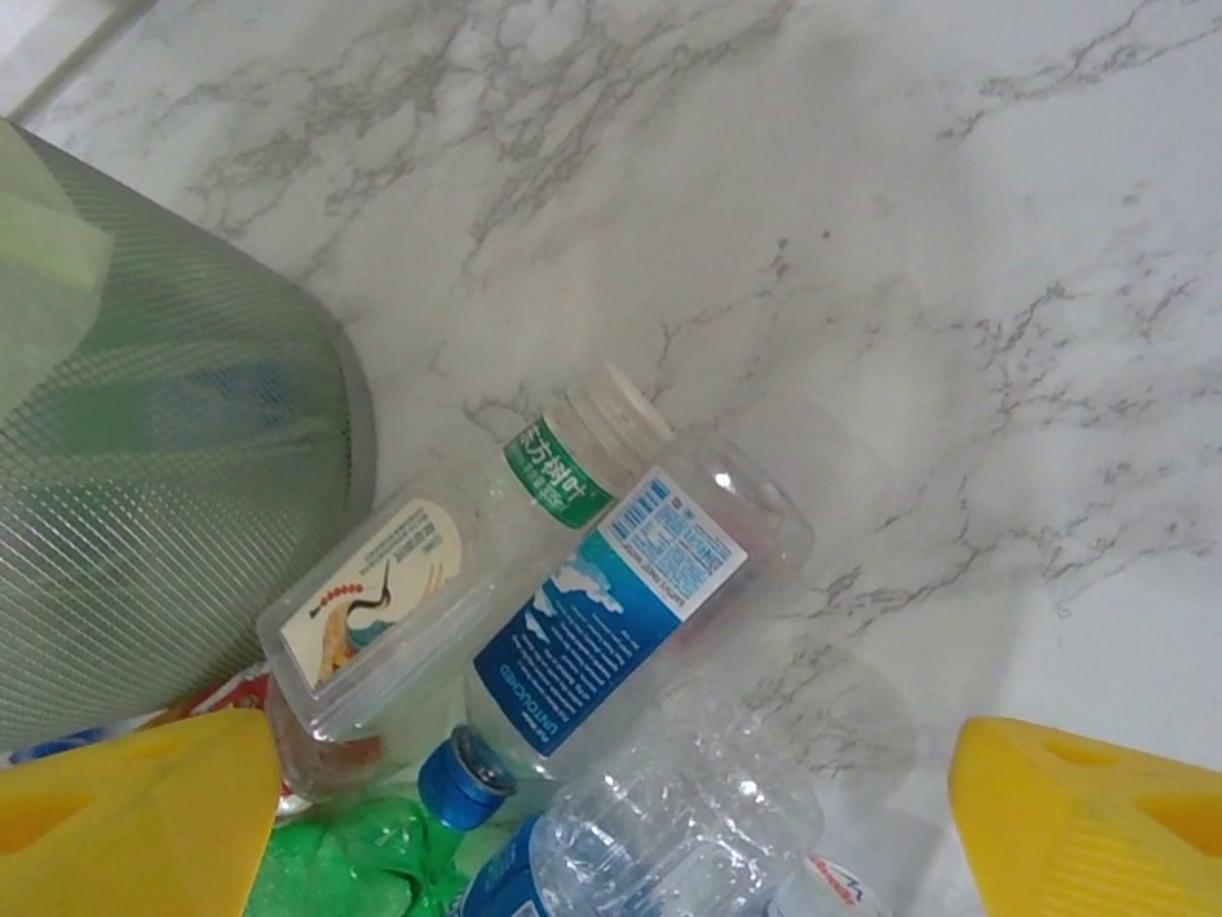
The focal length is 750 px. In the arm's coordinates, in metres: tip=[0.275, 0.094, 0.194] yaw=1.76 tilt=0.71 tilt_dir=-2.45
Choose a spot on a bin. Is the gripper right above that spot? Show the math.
Bin: pixel (134, 423)
Where the gripper would land: (818, 656)
Gap right in the image ≈ -0.186 m
Gap up in the image ≈ 0.071 m
Image right, in the arm's axes = (cos(yaw), sin(yaw)) = (cos(1.76), sin(1.76)) = (-0.188, 0.982)
Image up, in the arm's axes = (-sin(yaw), cos(yaw)) = (-0.982, -0.188)
Move = gap right × image right + gap up × image up = -0.186 × (-0.188, 0.982) + 0.071 × (-0.982, -0.188) = (-0.035, -0.196) m
New position = tip + move = (0.275, 0.094) + (-0.035, -0.196) = (0.240, -0.102) m
Distance to move = √((-0.035)² + (-0.196)²) = 0.199 m
Lined up (within 0.02 m)? 0.199 ≥ 0.02, so no
